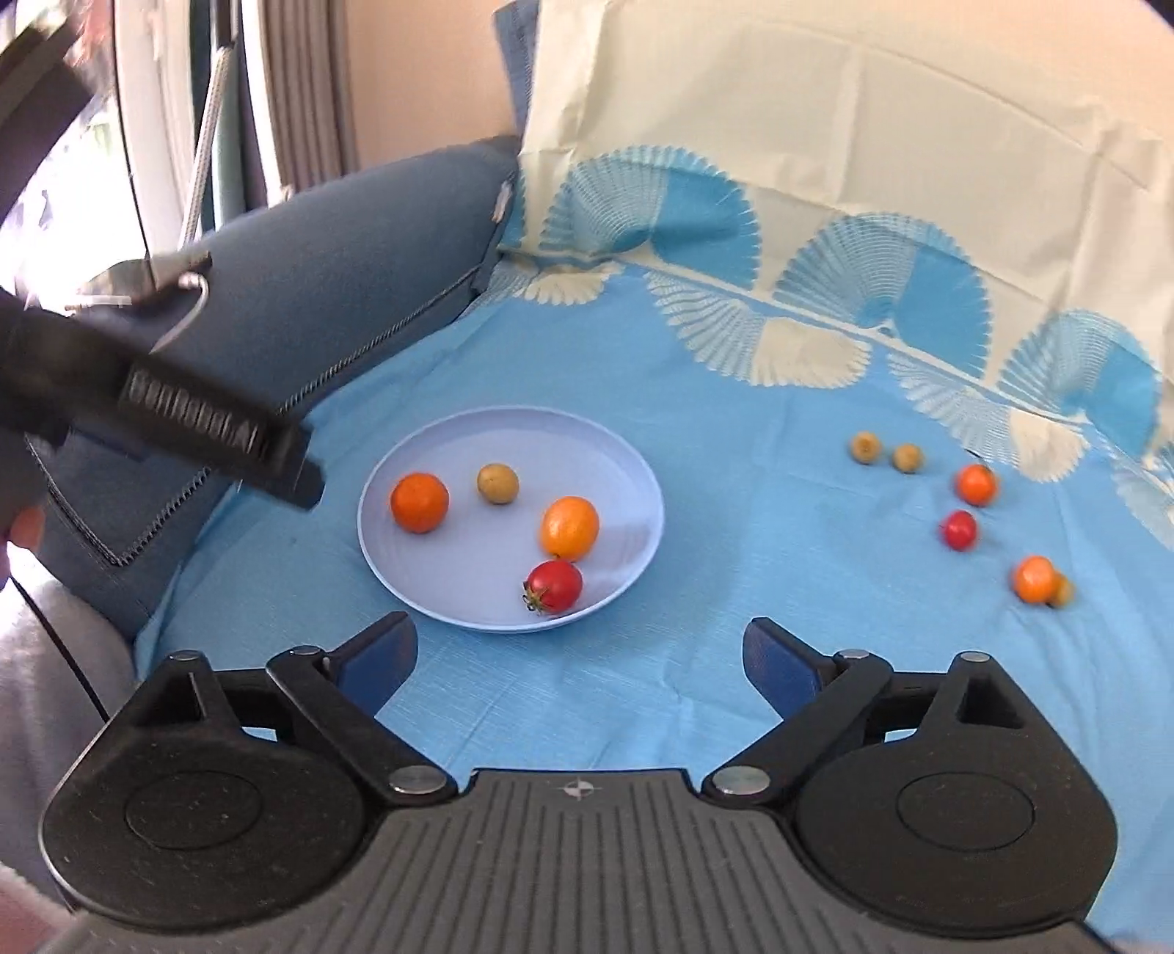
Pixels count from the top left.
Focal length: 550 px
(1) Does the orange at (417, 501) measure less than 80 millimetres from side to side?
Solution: yep
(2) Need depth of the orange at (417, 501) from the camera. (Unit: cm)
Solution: 33.4
